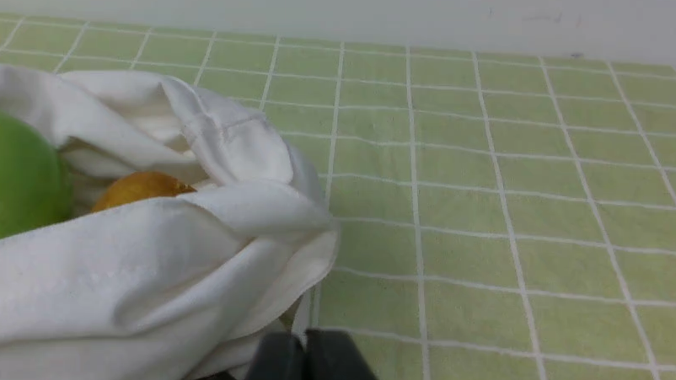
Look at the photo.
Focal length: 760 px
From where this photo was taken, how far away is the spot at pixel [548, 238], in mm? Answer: Around 445 millimeters.
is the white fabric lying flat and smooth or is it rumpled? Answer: rumpled, with loose folds
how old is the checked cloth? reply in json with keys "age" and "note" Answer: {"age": null, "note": "can't tell the cloth's age from a photo"}
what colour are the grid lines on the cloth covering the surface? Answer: white
